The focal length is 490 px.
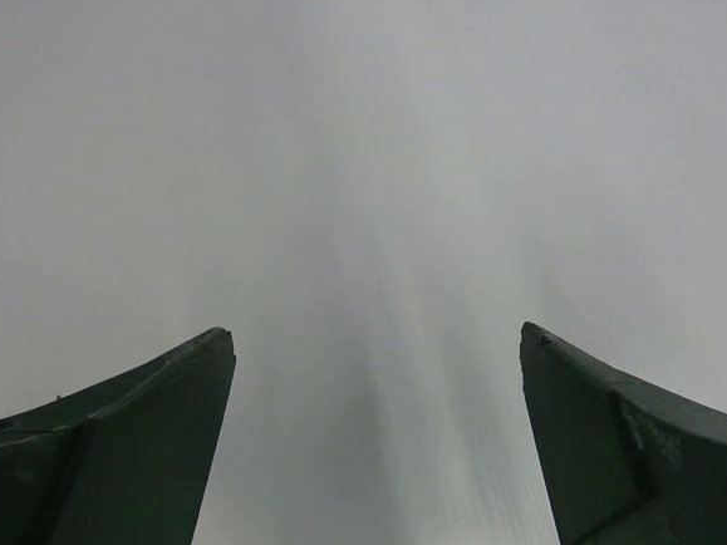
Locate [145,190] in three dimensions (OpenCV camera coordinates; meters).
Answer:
(-0.132, -0.050, 0.298)

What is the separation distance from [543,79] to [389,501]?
264 millimetres

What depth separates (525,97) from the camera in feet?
0.998

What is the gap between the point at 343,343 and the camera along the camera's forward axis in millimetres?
254

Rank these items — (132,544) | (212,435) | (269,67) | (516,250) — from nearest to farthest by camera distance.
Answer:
(132,544) → (212,435) → (516,250) → (269,67)

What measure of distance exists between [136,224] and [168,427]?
216 mm

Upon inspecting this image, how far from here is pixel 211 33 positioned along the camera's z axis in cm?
34.4

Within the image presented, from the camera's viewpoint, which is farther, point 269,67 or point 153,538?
point 269,67

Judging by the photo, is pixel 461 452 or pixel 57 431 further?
pixel 461 452

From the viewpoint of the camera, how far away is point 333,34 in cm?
33.5

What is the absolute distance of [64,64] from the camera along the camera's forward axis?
0.343 metres

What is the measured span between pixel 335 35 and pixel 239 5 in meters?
0.079

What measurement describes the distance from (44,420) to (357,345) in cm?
18.1

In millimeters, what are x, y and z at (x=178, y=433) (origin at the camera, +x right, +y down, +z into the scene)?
(-41, 36, 109)

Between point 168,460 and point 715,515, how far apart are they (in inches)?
3.83

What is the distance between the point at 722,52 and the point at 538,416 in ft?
1.024

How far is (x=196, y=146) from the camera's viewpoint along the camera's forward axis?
12.11 inches

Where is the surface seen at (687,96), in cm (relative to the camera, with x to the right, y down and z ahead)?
(20.0, -10.9, 29.7)

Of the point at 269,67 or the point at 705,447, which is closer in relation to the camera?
the point at 705,447

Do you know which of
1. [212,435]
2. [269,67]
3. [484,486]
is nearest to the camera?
[212,435]

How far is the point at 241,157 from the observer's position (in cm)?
30.2

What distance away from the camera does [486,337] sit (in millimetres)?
249

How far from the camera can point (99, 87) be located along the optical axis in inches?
13.09
